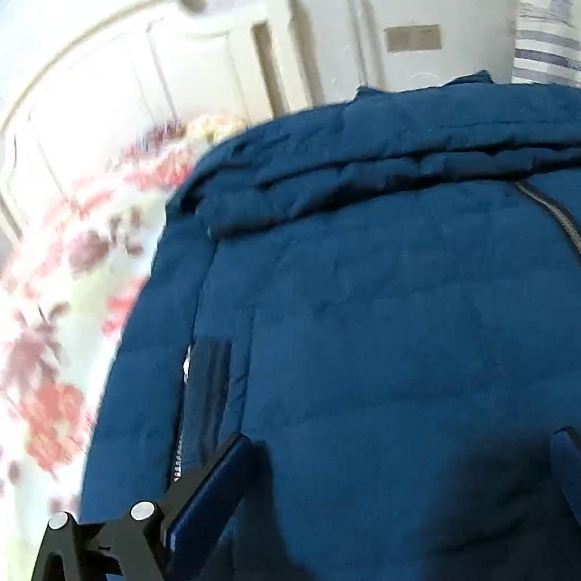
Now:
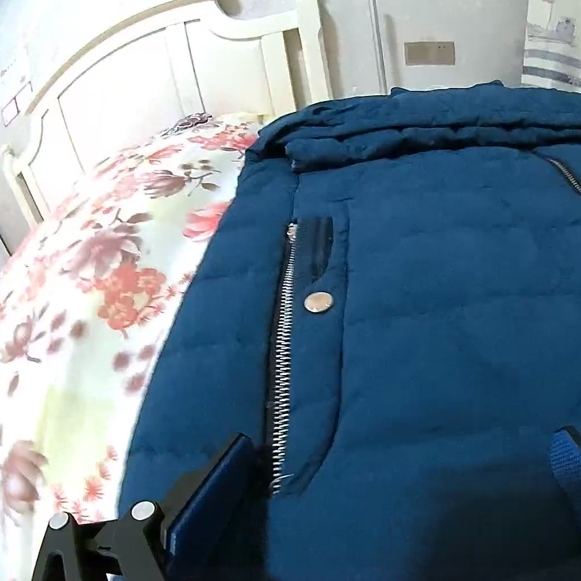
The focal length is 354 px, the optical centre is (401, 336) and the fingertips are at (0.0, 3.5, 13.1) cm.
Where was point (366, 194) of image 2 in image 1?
[277, 299]
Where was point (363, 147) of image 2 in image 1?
[291, 201]
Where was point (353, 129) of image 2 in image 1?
[281, 172]
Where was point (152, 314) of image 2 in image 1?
[73, 450]
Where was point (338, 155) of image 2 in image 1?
[259, 216]
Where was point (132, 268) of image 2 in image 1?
[52, 387]
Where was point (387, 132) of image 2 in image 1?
[323, 173]
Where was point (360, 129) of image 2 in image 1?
[290, 172]
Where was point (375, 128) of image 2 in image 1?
[308, 168]
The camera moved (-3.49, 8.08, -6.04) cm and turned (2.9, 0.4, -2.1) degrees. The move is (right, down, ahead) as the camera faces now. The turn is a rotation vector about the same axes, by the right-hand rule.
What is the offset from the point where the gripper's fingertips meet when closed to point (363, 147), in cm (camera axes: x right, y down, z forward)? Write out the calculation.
Match in image 1: (291, 201)
Lens distortion: too large to triangulate
Estimated depth ≈ 25.5 cm
Right of the camera ≈ -3.1 cm
Down from the camera ≈ -15.3 cm
From the fingertips = (right, down, depth) − fingertips = (-3.1, -15.3, 25.5) − (0.0, 3.5, 13.1) = (-3.1, -18.8, 12.4) cm
Between the fingers? no
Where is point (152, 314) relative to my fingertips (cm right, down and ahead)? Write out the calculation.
Match in image 1: (73, 450)
Lens distortion: too large to triangulate
Estimated depth ≈ 18.7 cm
Right of the camera ≈ -16.2 cm
Down from the camera ≈ -1.5 cm
From the fingertips = (right, down, depth) − fingertips = (-16.2, -1.5, 18.7) − (0.0, 3.5, 13.1) = (-16.2, -5.0, 5.6) cm
Between the fingers? no
